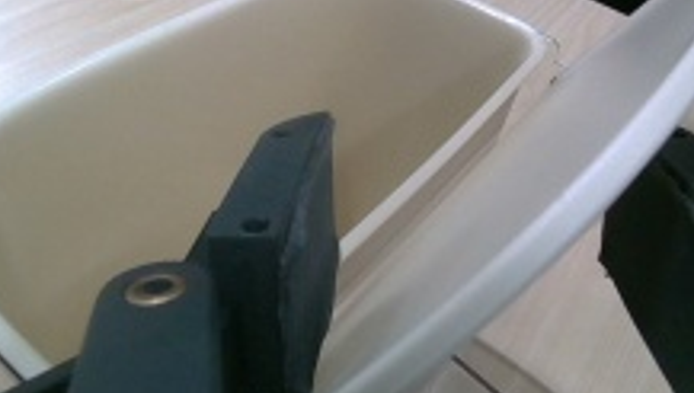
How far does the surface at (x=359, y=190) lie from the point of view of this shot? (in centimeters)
The camera is 23.5 centimeters from the surface at (x=359, y=190).

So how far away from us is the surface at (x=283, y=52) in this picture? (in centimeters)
Looks like 20.2 centimeters.

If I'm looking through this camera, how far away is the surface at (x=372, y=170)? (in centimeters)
The depth is 23.1 centimeters.

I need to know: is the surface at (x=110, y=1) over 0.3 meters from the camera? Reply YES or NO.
YES

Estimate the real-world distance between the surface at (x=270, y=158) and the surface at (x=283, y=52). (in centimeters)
Around 11.8 centimeters, point to point.

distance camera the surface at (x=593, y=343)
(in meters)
Approximately 0.292 meters.

